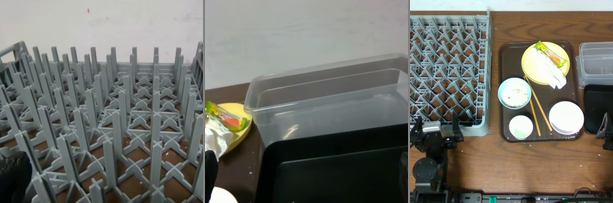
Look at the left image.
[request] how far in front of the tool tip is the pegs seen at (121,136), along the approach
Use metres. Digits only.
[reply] 0.154
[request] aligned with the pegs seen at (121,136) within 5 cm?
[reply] No
